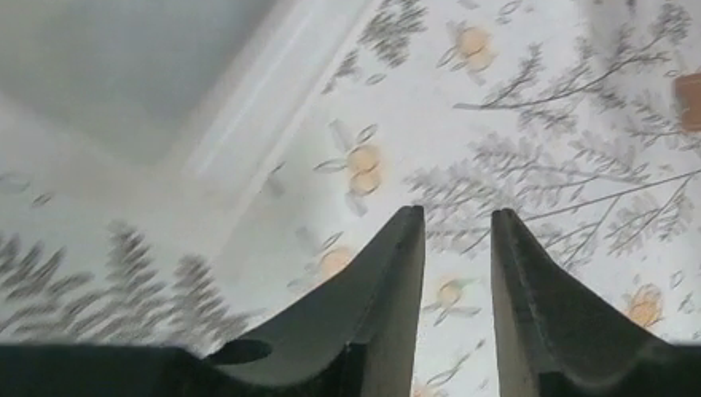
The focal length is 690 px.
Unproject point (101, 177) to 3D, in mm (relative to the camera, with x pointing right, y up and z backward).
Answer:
(-73, 7, -219)

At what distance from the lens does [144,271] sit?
0.734ft

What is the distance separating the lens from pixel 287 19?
0.188m

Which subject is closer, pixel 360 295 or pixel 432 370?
pixel 360 295

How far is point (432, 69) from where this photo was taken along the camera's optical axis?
0.808 feet

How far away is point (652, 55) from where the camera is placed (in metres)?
0.273

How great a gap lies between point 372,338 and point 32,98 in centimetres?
16.7

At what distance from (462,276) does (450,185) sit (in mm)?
34

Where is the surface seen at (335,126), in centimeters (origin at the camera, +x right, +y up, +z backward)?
(-0.4, 2.5, -23.7)

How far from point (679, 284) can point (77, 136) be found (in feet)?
0.778

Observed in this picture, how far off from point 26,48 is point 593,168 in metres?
0.201

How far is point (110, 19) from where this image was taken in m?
0.217

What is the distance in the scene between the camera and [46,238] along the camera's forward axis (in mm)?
216

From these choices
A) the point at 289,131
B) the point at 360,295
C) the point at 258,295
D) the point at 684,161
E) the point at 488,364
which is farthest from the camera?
the point at 684,161

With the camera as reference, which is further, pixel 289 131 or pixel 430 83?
pixel 430 83

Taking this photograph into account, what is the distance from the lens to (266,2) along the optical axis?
0.229 metres

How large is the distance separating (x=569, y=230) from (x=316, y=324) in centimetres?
19.9

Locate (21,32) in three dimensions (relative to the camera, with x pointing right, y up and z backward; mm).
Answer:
(-93, 48, -212)

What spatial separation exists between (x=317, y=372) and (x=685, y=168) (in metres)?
0.262

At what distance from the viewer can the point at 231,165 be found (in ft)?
0.619

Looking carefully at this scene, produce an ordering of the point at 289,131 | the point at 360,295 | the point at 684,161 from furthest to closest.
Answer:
1. the point at 684,161
2. the point at 289,131
3. the point at 360,295

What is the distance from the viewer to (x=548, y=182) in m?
0.261
